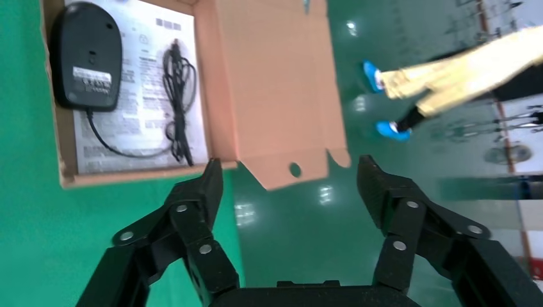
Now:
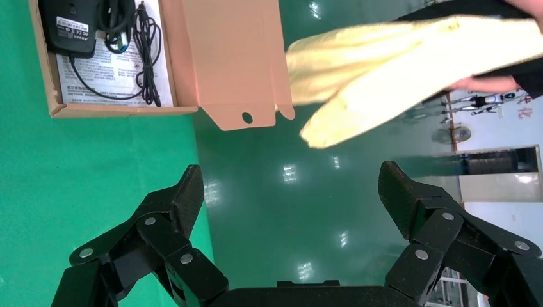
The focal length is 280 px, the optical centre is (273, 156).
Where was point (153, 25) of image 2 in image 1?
[187, 66]
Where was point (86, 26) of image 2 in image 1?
[108, 76]
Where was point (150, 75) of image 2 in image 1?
[181, 126]
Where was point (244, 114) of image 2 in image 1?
[291, 166]
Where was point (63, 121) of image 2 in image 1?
[77, 192]
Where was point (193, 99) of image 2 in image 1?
[232, 152]
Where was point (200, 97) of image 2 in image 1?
[240, 149]
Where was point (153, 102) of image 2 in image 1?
[183, 157]
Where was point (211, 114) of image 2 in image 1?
[253, 170]
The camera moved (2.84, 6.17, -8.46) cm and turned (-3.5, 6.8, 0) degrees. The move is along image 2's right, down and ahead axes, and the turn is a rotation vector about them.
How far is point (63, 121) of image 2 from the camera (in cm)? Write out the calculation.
Match in image 1: (77, 192)
Lens distortion: small
With the camera's turn undone = (77, 192) rotated by (3.5, -6.8, 0) degrees = (24, 177)
Parallax in y = 177 - 121 = 56 px
Pixels from centre = 177 - 156 = 21 px
Depth = (focal length * move down - pixels from centre * move ahead) / parallax = (280 * 6.17 - 21 * (-8.46)) / 56 = (1727.6 - (-177.66)) / 56 = 1905.26 / 56 = 34.0 cm
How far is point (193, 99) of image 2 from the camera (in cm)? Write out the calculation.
Match in image 1: (232, 152)
Lens distortion: small
With the camera's turn undone = (232, 152) rotated by (3.5, -6.8, 0) degrees = (197, 135)
Parallax in y = 135 - 99 = 36 px
Pixels from centre = 135 - 156 = -21 px
Depth = (focal length * move down - pixels from centre * move ahead) / parallax = (280 * 6.17 - (-21) * (-8.46)) / 36 = (1727.6 - 177.66) / 36 = 1549.94 / 36 = 43.1 cm
